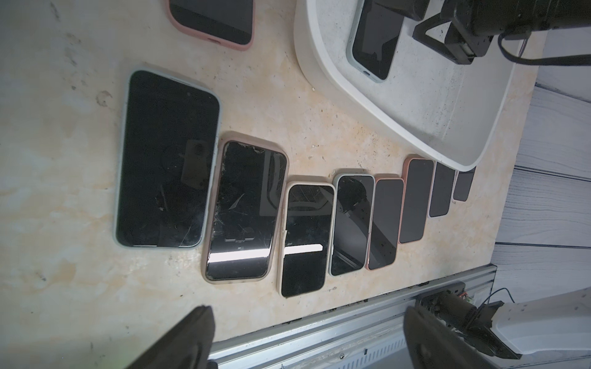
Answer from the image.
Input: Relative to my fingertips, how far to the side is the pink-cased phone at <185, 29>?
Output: Estimate: 10.4cm to the left.
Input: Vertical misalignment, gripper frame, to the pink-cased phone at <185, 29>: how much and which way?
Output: About 12.8cm up.
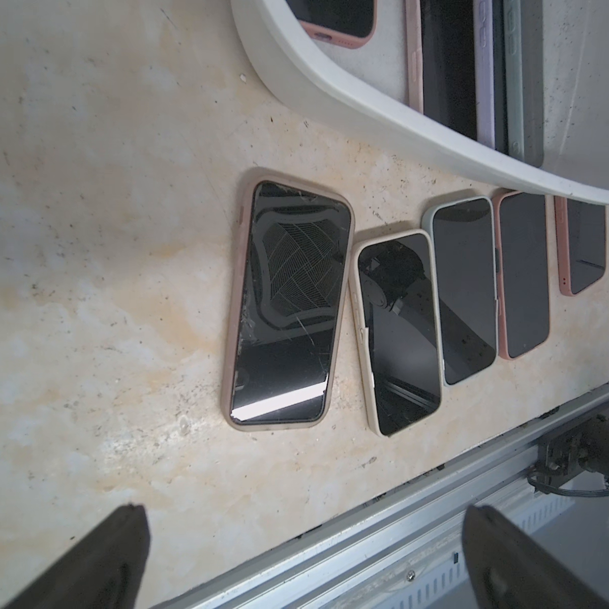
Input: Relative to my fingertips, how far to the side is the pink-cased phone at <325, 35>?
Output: Estimate: 2.0cm to the right.
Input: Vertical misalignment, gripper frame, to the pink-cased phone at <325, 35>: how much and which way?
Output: About 13.9cm up.
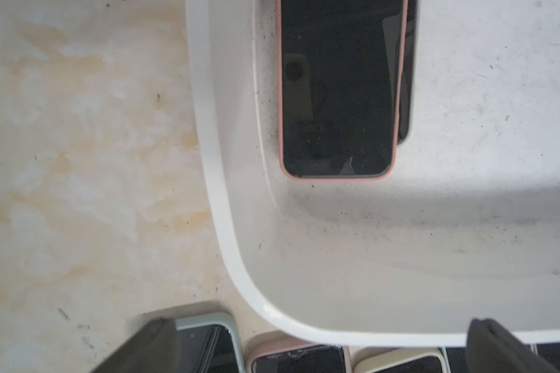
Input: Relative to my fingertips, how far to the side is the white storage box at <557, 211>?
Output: Estimate: 18.3cm to the right.
